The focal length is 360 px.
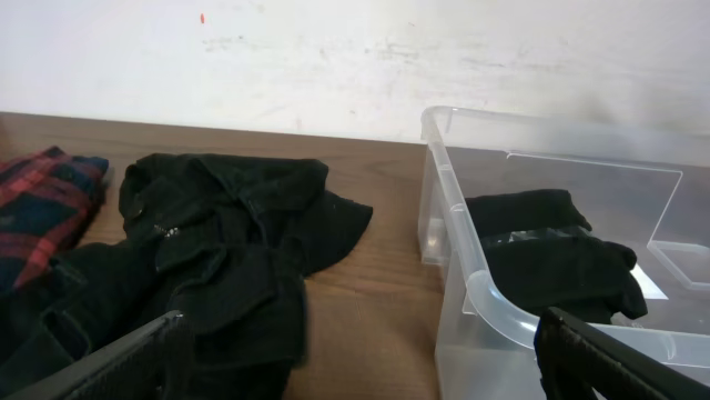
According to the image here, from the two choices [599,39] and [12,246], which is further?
[599,39]

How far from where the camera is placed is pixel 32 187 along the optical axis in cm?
33.9

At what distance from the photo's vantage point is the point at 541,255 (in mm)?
299

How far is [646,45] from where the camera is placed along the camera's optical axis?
544 mm

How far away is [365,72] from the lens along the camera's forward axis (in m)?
0.561

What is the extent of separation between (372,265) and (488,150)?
0.167 metres

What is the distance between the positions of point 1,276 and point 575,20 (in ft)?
2.341

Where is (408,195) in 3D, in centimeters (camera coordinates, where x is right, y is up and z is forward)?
(6.8, 0.8, 47.9)

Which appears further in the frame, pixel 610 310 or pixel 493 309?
pixel 610 310

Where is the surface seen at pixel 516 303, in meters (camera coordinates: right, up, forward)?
(0.116, -0.075, 0.262)

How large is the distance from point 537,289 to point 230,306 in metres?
0.223

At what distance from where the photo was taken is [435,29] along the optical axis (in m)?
0.530

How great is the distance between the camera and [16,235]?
0.975 ft

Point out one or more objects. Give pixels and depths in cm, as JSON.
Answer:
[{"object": "folded black cloth", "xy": [555, 261], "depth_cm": 29.1}]

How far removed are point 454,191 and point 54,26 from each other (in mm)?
639

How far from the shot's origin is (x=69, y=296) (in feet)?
0.765

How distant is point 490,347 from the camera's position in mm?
181
